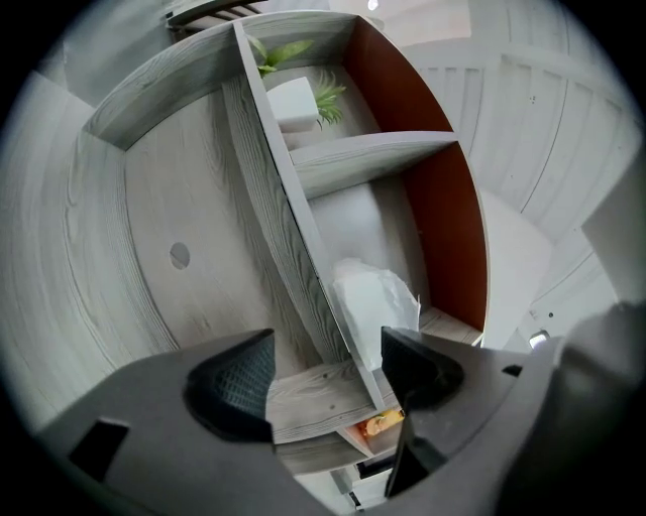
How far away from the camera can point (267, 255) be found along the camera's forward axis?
0.230 meters

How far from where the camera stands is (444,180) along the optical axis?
0.172 metres

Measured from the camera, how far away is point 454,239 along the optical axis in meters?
0.195

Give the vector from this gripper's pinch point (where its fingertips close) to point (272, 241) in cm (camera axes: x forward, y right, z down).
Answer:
(11.4, -8.8, -7.7)

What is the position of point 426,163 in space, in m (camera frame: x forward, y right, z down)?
(0.187, 0.156, -0.143)

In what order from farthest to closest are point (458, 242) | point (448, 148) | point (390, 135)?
1. point (458, 242)
2. point (448, 148)
3. point (390, 135)

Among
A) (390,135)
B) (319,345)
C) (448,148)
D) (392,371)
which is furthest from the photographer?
(319,345)

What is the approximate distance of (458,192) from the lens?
159 mm

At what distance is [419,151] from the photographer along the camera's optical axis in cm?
14.5

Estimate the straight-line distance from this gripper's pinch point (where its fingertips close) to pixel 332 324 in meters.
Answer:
0.152

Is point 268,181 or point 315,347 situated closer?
point 268,181

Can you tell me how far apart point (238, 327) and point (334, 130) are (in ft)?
1.269

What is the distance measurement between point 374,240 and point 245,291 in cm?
23.6

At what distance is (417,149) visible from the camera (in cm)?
13.7

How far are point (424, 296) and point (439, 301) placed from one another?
3.4 cm

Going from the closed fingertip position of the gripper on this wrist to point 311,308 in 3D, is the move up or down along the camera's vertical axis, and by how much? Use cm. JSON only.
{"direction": "down", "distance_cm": 3.3}

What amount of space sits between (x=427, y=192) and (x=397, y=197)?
0.186 ft

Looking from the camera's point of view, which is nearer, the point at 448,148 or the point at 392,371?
the point at 392,371

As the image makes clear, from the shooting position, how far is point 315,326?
0.807ft

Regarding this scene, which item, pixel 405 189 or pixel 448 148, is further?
pixel 405 189

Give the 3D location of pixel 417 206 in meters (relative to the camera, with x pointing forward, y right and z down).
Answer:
(0.247, 0.170, -0.093)

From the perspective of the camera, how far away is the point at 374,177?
231mm

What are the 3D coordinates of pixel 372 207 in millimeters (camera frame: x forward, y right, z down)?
(253, 84, -87)

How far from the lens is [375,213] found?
0.255m

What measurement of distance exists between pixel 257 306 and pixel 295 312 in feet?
0.209

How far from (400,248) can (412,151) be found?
17.2 centimetres

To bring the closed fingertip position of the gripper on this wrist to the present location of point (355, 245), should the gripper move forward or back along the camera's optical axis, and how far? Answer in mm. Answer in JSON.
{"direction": "forward", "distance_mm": 145}
